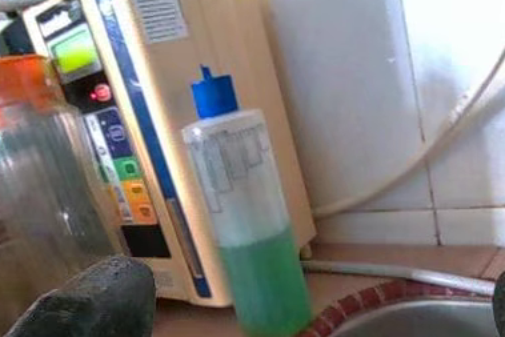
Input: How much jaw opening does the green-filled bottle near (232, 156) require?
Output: 5.2 centimetres wide.
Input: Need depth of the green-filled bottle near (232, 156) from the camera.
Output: Roughly 36.1 centimetres.
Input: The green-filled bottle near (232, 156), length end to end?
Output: close to 20.2 centimetres
